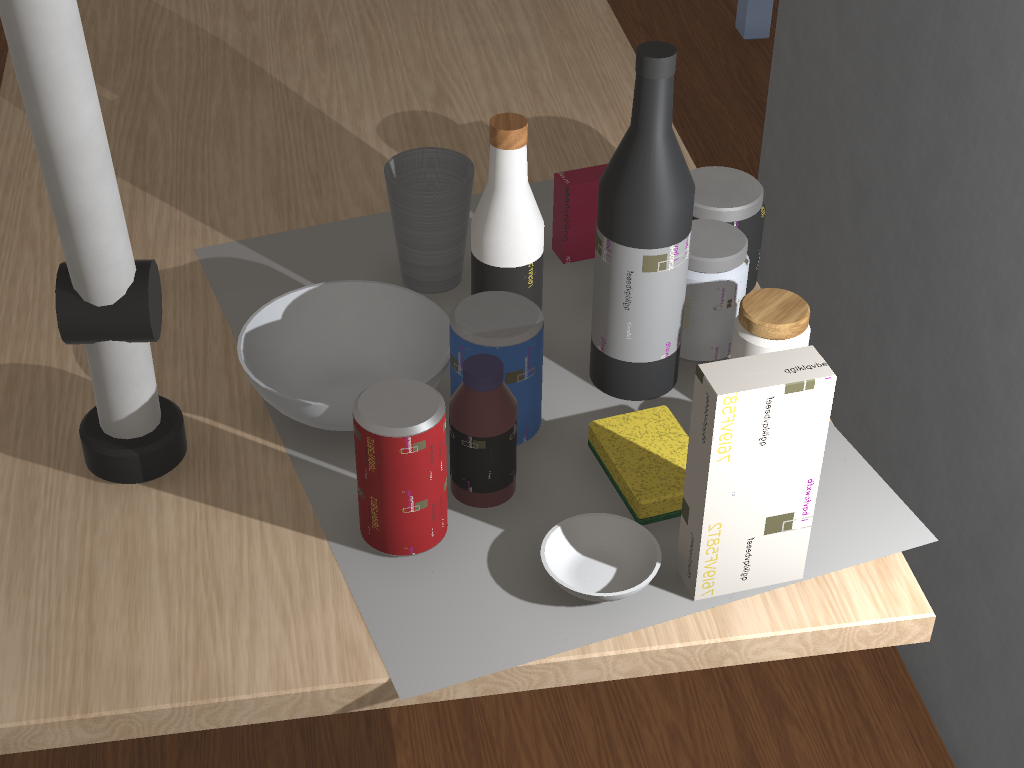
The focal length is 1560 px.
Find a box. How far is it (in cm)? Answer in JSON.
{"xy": [753, 470], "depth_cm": 106.5}
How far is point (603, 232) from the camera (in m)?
1.239
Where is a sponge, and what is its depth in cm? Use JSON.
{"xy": [643, 461], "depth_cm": 121.4}
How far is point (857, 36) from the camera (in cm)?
205.6
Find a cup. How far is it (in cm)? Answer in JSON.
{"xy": [430, 215], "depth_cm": 137.9}
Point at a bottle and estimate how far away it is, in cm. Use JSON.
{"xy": [483, 435], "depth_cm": 116.2}
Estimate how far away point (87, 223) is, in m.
1.073
